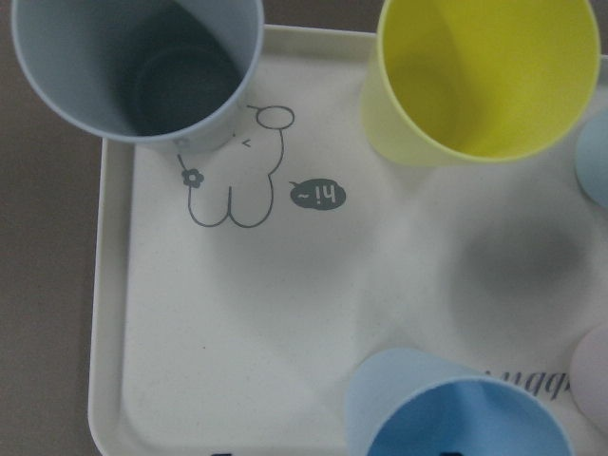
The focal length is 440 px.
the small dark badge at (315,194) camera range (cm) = 22
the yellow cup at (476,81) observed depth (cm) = 21
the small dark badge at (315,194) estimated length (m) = 0.03
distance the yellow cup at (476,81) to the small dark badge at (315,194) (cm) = 9
